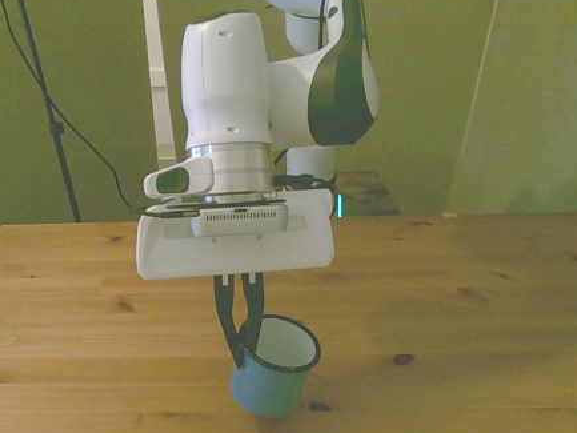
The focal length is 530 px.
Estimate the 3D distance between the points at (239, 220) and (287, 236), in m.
0.051
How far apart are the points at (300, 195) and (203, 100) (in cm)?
13.2
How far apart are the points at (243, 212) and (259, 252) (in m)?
0.045
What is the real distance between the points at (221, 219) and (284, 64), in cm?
18.1
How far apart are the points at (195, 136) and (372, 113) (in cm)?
18.2
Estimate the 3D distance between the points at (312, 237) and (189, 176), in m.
0.137
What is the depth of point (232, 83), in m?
0.480
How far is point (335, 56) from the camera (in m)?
0.523
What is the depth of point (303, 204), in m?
0.524
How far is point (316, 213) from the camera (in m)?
0.527
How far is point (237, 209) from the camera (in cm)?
50.4
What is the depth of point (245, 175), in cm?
49.1
